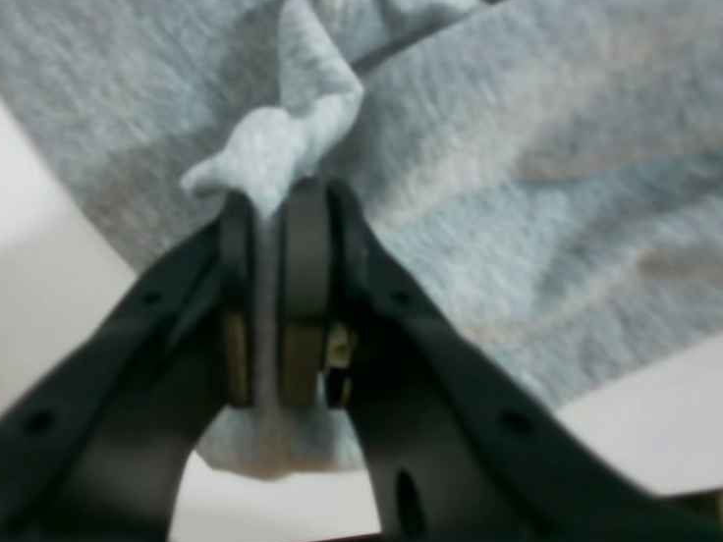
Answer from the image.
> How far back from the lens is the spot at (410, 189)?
0.127 m
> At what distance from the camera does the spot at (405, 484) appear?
0.086 m
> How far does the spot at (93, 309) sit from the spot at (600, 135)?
0.150 m
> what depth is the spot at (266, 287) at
0.098 m
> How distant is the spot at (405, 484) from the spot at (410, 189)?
0.067 m
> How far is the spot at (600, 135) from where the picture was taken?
0.125 m
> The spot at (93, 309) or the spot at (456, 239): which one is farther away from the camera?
The spot at (93, 309)
